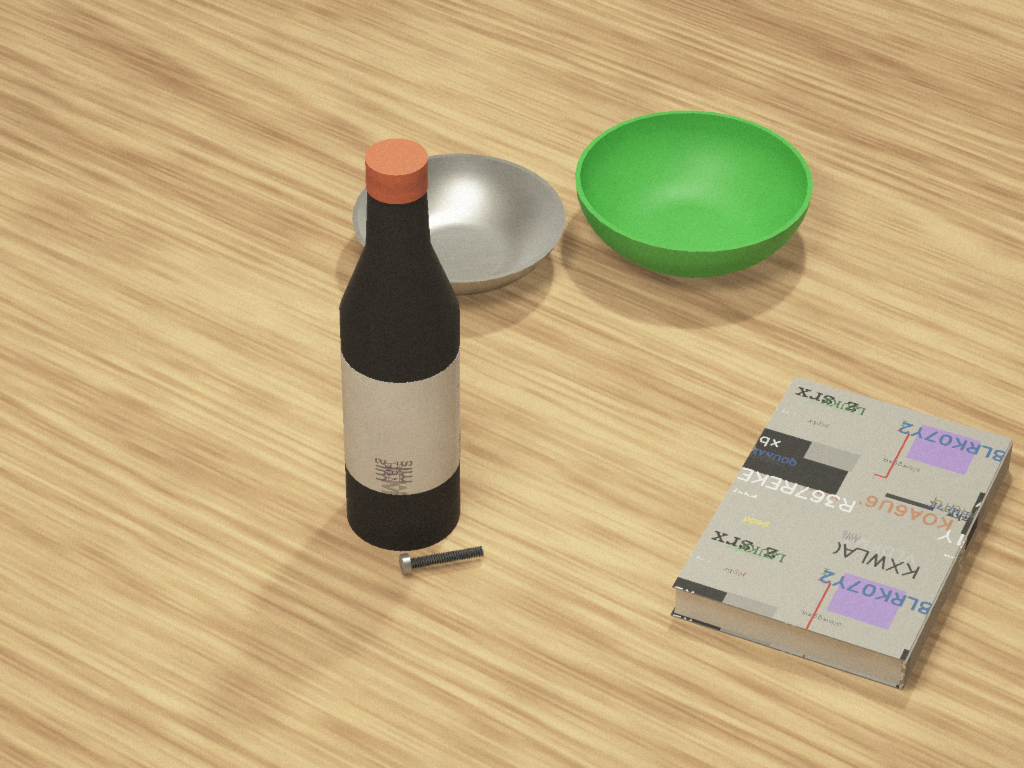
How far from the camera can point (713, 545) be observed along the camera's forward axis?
146.5 centimetres

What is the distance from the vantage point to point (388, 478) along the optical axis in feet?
4.779

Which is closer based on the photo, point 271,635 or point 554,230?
point 271,635

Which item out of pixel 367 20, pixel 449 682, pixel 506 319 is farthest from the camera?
pixel 367 20

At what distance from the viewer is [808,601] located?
1.435m

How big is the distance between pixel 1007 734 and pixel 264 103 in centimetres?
66.2

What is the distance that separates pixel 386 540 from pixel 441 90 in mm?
419

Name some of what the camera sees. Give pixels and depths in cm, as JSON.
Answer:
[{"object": "bottle", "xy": [400, 365], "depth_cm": 140.7}, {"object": "book", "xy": [844, 531], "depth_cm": 147.4}]

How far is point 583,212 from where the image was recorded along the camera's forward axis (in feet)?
5.428

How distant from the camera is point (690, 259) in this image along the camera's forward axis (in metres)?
1.618

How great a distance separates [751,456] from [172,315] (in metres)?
0.351

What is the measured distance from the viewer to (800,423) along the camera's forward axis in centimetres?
153.7

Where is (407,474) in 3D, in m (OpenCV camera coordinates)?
(-0.053, 0.046, 1.454)

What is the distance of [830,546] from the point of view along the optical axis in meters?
1.465

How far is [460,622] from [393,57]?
0.511 m

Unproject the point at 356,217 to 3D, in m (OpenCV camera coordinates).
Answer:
(-0.090, -0.096, 1.653)

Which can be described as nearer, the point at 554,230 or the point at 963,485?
the point at 963,485

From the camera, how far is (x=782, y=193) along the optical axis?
5.560ft
